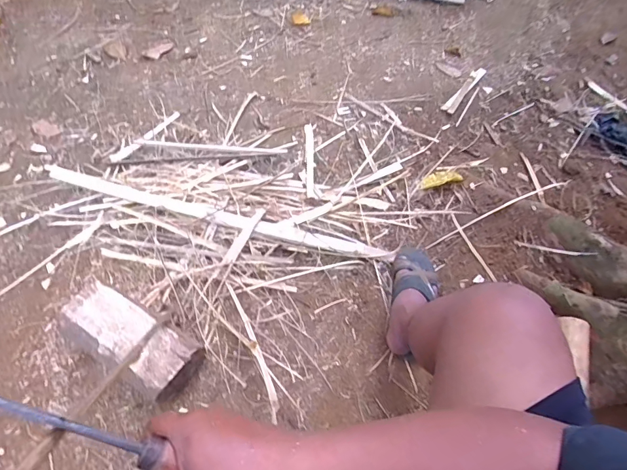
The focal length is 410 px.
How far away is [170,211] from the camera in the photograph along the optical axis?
1.01 meters

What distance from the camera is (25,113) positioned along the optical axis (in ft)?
4.20

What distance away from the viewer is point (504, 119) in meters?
1.39

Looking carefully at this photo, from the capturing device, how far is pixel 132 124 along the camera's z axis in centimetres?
124.6

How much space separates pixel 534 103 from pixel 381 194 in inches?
28.14

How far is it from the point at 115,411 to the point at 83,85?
105.6 centimetres

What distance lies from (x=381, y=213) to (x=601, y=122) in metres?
0.89

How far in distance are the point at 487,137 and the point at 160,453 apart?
1.32m

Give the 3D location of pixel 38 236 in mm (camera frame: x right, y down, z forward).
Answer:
(-699, 4, 1046)

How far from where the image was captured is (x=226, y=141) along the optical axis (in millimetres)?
1199

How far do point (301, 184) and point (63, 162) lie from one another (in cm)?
68.1

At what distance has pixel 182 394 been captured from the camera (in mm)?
854

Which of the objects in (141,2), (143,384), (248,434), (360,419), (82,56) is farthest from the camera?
(141,2)

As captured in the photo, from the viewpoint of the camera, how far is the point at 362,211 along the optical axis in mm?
1108

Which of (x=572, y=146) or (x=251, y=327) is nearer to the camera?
(x=251, y=327)

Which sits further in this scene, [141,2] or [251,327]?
[141,2]

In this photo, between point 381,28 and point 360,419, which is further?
point 381,28

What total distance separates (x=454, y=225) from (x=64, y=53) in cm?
143.6

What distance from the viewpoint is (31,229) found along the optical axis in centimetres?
105.3

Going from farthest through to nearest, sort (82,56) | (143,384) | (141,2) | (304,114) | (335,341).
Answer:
(141,2) → (82,56) → (304,114) → (335,341) → (143,384)

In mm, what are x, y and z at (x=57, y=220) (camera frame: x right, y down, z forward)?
(-650, -38, 1045)

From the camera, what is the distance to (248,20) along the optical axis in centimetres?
155.8

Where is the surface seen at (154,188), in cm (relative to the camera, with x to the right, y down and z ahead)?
(-40.9, -12.1, 105.9)
